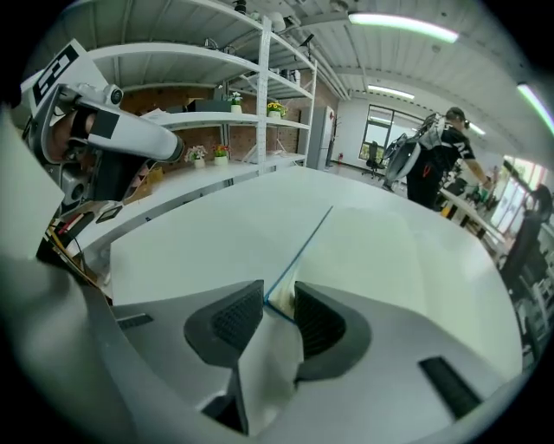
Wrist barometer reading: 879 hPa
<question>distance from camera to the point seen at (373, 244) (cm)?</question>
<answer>16.2 cm.</answer>
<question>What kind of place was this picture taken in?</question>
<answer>It looks like a bright indoor workshop or lab with metal shelves and strip lights on the ceiling.</answer>
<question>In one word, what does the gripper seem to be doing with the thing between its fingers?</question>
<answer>Grasping</answer>
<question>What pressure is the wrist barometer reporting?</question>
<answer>The wrist barometer is reporting 879 hPa.</answer>
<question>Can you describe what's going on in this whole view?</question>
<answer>Two dark gripper fingers reach over a pale tabletop, with a thin blue line running away from them across the surface. White metal shelves with potted flowers stand on the left, next to another robotic device. On the right, a person in dark clothes and a cap stands near the windows.</answer>
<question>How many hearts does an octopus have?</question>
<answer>An octopus has three hearts.</answer>
